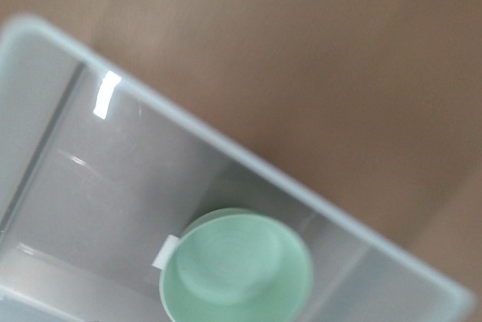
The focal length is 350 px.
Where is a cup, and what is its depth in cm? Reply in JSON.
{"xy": [237, 276], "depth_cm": 32.6}
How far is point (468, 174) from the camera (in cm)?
31.0
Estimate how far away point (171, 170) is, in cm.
28.7
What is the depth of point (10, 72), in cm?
17.4
